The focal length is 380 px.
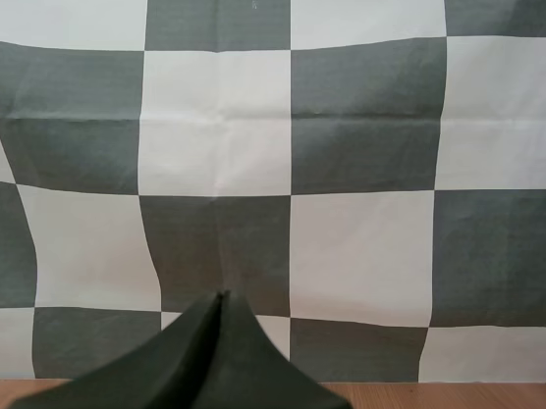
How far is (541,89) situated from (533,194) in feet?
0.358

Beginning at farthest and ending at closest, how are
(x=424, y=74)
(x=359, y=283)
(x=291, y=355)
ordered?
(x=291, y=355) > (x=359, y=283) > (x=424, y=74)

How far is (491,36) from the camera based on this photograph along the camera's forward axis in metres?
0.381

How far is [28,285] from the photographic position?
0.443 metres

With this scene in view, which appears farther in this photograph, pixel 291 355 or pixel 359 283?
pixel 291 355

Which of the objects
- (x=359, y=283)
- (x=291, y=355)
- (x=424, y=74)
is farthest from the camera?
(x=291, y=355)

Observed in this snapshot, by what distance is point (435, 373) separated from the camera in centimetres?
45.6

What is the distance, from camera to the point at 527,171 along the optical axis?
1.317 ft

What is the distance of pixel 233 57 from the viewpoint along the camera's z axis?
15.77 inches

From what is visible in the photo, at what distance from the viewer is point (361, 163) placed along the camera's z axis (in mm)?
394

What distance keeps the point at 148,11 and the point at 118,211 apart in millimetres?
220

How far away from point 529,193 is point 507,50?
151mm

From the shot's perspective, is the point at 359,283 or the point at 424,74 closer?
the point at 424,74

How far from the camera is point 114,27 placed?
403 millimetres

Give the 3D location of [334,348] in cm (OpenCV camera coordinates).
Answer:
(7.3, 17.1, 45.2)

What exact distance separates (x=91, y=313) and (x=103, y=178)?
0.558ft

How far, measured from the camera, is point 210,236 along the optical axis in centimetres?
41.0

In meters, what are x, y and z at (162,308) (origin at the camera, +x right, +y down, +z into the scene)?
(-0.132, 0.125, 0.455)

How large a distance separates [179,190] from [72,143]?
0.128 m

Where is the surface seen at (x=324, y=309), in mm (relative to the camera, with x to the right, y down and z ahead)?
(59, 120, 437)

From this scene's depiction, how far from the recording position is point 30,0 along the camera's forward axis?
39.8 centimetres

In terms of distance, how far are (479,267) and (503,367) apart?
0.136m

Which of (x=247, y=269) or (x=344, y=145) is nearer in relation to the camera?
(x=344, y=145)
